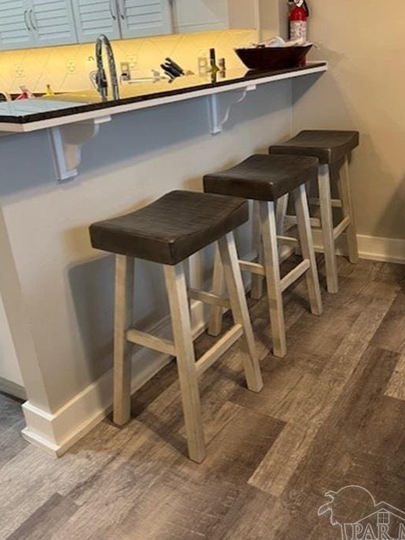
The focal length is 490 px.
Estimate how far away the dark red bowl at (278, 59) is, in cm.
235.7
